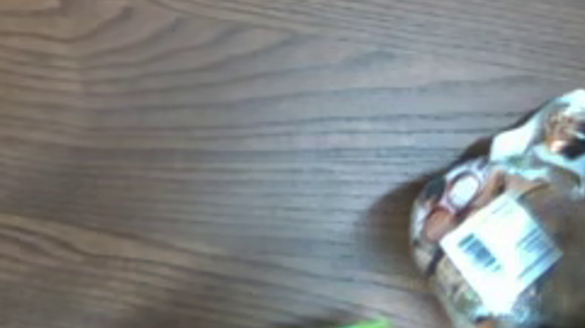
So if the white barcode label at (x=503, y=251) were to go to where the dried mushroom bag at (x=525, y=210) is, what's that move in the camera's left/right, up/down and forward/back? Roughly is fine.
=> 1 cm right, then 2 cm up, then 1 cm forward
Is a gripper opening of 7 cm wide enough to fit around the white barcode label? Write 1 for yes and 0 for no.
=> 1
